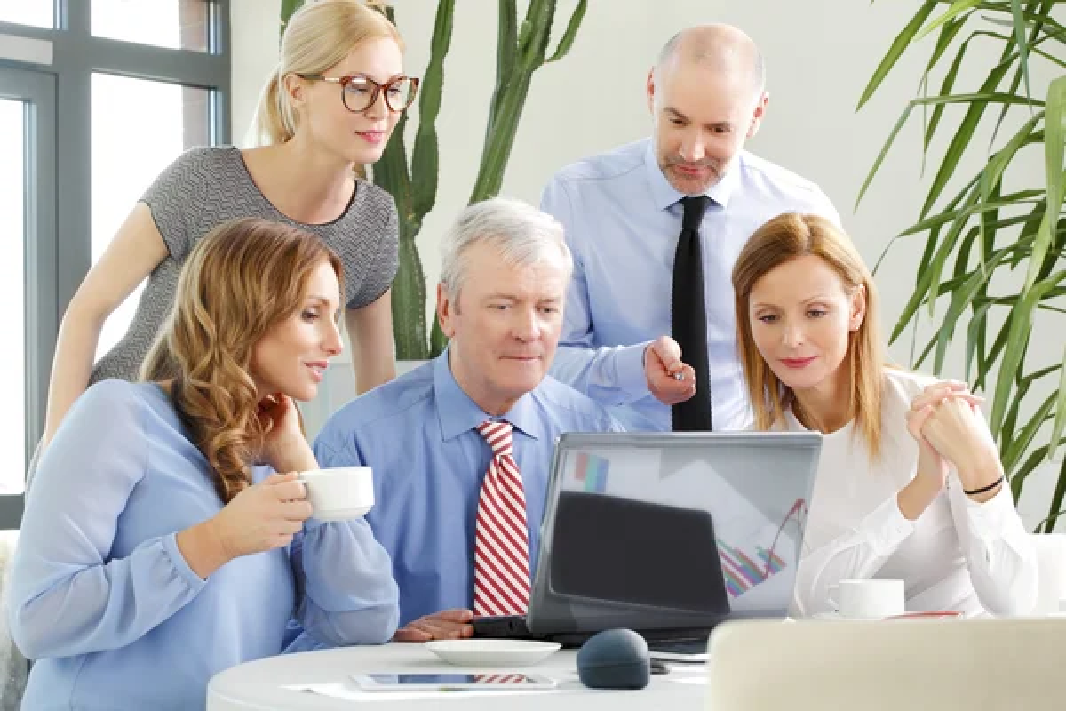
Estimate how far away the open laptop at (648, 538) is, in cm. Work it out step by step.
Edges: (476, 618), (781, 616)
Actual size: about 31.1 cm
Size in the image = sqrt((781 - 476)^2 + (618 - 616)^2) = 305 px
Focal length: about 2970 px
Depth = focal length * actual size / size in the image = 2970 * 31.1 / 305 = 302.8 cm
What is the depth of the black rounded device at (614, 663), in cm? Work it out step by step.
Edges: (576, 659), (650, 659)
Actual size: about 7.1 cm
Size in the image = 650 - 576 = 74 px
Depth = focal length * actual size / size in the image = 2970 * 7.1 / 74 = 285.0 cm
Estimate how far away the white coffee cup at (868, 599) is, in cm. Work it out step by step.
Edges: (832, 599), (905, 599)
Actual size: about 7.6 cm
Size in the image = 905 - 832 = 73 px
Depth = focal length * actual size / size in the image = 2970 * 7.6 / 73 = 309.2 cm
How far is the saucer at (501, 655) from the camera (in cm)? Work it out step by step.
Edges: (425, 646), (561, 648)
Actual size: about 13.5 cm
Size in the image = sqrt((561 - 425)^2 + (648 - 646)^2) = 136 px
Depth = focal length * actual size / size in the image = 2970 * 13.5 / 136 = 294.8 cm
